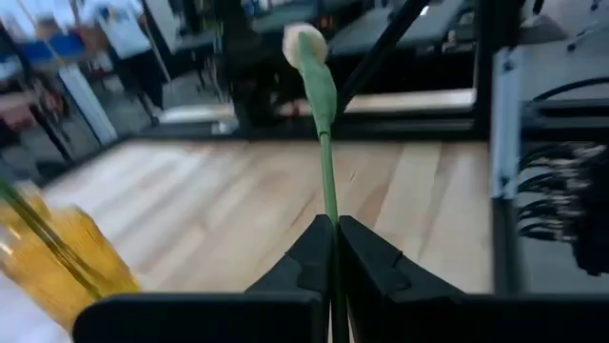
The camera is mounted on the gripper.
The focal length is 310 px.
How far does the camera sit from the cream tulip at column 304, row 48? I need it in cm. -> 14 centimetres
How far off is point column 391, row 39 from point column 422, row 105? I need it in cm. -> 16 centimetres
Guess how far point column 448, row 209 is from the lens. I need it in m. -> 0.30 metres
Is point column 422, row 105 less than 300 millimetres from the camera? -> no
